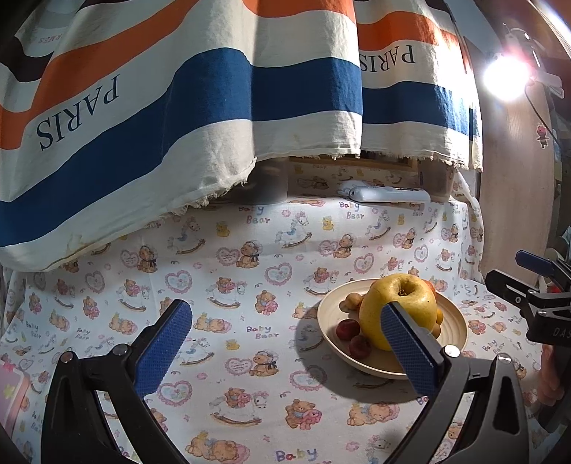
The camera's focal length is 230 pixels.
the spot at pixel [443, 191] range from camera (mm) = 363
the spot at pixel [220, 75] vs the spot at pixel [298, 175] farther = spot at pixel [298, 175]
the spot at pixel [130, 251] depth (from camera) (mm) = 232
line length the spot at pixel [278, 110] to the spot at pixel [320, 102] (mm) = 45
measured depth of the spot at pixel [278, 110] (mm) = 215
